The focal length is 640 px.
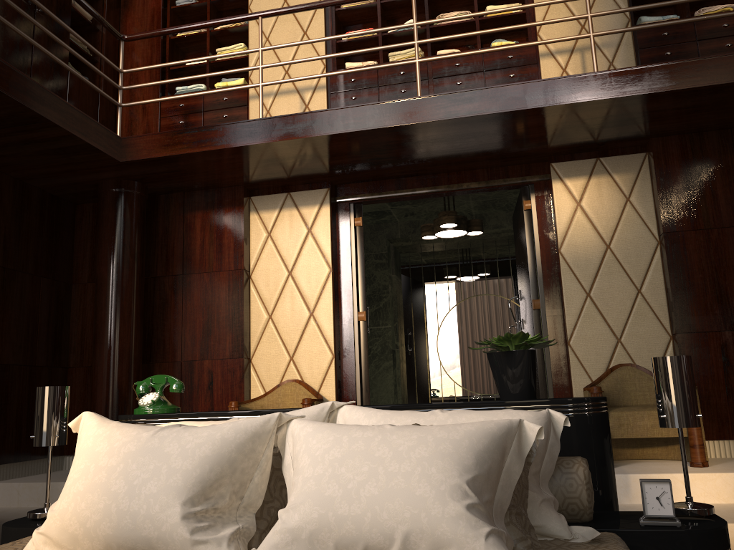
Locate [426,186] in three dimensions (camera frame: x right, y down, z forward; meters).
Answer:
(0.41, -0.62, 4.44)

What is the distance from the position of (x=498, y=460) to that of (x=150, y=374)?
366 cm

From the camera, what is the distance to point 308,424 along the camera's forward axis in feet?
4.31

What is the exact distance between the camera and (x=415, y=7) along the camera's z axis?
12.4ft

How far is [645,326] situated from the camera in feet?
12.6

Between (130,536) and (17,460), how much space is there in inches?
134

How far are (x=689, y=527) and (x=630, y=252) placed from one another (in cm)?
274

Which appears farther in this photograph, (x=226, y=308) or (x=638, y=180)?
(x=226, y=308)

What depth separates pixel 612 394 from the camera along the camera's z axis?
3.65 m

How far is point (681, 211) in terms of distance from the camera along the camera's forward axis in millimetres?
3829

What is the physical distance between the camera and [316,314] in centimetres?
431

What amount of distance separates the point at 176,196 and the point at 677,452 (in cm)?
363

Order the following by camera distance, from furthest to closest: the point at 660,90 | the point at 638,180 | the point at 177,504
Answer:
the point at 638,180, the point at 660,90, the point at 177,504

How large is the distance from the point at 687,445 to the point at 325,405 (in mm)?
2564

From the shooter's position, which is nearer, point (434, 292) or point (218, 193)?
point (218, 193)

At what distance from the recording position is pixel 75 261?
469cm

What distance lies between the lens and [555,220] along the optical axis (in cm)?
411

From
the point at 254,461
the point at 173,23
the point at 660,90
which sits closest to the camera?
the point at 254,461

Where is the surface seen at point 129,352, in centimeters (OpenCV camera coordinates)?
(-154, 51, 413)

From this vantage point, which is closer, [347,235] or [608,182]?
[608,182]

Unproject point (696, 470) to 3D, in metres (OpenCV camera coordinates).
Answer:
(1.60, 0.95, 3.09)

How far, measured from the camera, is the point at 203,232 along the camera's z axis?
4.50m

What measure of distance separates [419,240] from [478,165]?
177 centimetres
